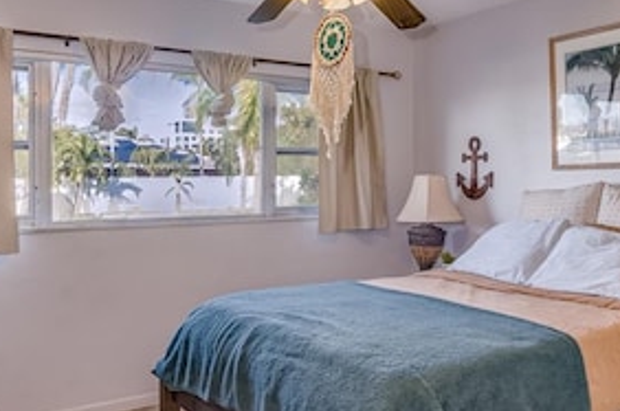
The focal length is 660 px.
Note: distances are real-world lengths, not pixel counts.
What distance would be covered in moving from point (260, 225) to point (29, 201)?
4.43ft

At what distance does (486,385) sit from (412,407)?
32 centimetres

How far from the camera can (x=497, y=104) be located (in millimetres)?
4355

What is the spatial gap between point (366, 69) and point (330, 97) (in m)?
1.82

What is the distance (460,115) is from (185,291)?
7.32 ft

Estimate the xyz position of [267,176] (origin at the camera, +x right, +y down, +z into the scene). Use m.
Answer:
(-0.26, -0.19, 4.50)

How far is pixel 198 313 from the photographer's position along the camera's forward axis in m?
3.02

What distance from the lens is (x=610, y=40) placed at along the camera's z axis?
3543mm

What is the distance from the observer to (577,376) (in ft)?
7.26

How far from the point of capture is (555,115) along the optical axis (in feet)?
12.9

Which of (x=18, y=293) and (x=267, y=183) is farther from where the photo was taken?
(x=267, y=183)

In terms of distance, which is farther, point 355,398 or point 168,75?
point 168,75

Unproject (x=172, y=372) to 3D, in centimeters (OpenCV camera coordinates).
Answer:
(-59, 74, 302)

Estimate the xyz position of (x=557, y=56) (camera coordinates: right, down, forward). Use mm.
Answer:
(1509, -906, 3877)

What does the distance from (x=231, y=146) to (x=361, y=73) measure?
1072 millimetres

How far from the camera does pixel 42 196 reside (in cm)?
387

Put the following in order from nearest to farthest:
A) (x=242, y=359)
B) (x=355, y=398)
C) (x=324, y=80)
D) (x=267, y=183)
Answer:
(x=355, y=398)
(x=242, y=359)
(x=324, y=80)
(x=267, y=183)

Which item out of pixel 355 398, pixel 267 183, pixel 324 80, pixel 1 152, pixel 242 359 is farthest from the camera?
pixel 267 183

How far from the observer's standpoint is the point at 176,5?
4142 millimetres

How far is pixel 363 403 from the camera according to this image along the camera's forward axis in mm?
1873

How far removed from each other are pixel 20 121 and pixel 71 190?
446mm

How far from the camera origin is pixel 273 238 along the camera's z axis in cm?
448

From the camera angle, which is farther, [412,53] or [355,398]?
[412,53]
